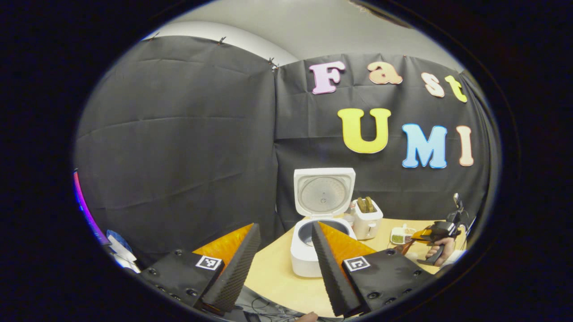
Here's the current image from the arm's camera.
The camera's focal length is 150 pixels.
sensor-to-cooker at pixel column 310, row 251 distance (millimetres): 371
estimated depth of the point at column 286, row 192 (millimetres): 1214
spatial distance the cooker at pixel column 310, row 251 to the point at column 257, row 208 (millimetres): 732
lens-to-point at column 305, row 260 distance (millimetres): 333
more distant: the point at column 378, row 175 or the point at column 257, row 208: point at column 257, row 208
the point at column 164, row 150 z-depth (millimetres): 521
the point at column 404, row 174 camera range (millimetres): 717
